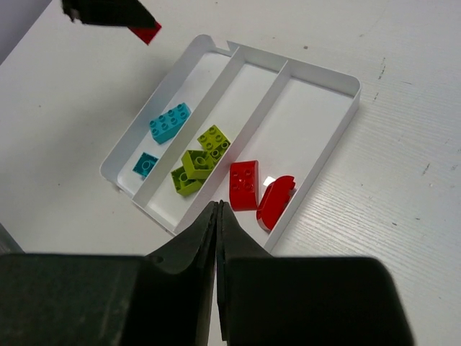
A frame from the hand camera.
How far does the hand need to go straight ahead to be even with the red lego at 243,184?
A) 8.8 cm
B) 12.3 cm
B
Does reaching the tray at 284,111 mean moving the hand left or right?
A) right
B) left
A
Estimate how much forward motion is left before the fingertips draw level with the tray.
A) 22.3 cm
B) 42.3 cm
A
Relative to my fingertips, how far to the side is the red lego at 243,184?
A) 2.1 cm to the right
B) 2.1 cm to the left
A
